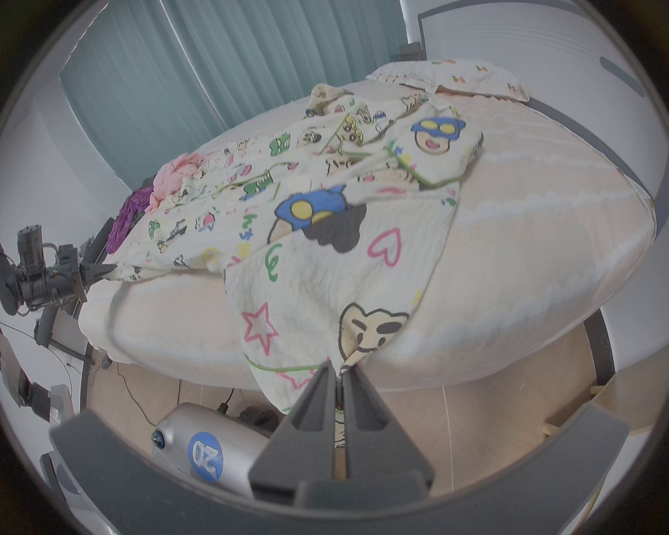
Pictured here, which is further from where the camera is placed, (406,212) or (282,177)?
(282,177)

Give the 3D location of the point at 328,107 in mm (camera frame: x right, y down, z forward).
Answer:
(-11, -282, 252)

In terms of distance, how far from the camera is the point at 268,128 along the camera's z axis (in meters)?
0.447

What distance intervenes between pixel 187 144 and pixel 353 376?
2.236 metres

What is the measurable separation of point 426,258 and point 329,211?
6.4 centimetres

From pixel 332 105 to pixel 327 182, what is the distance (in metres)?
0.225

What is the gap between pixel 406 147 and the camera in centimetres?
12.4

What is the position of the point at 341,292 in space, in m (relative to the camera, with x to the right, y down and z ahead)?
(0.004, 0.013, 0.095)

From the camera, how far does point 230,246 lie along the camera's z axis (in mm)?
109

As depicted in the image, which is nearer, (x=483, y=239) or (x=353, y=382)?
(x=353, y=382)

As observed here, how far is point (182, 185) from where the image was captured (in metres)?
0.353

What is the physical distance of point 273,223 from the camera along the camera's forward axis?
4.14 inches

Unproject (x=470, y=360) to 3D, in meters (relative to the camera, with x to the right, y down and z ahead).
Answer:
(0.090, 0.061, 0.093)

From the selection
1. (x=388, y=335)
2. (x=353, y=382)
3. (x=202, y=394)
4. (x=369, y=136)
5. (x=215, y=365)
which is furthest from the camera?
(x=202, y=394)

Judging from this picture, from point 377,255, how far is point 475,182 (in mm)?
126

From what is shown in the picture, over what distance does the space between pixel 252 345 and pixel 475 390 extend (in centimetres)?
53.3

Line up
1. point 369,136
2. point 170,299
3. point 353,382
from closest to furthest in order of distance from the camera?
1. point 353,382
2. point 170,299
3. point 369,136

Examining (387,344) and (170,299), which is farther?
(170,299)

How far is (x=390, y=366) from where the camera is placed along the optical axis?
3.77 inches

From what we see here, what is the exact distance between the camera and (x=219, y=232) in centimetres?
11.6

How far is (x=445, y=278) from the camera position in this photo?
97 millimetres

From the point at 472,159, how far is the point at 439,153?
5.3 centimetres

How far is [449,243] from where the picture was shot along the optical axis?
105 millimetres
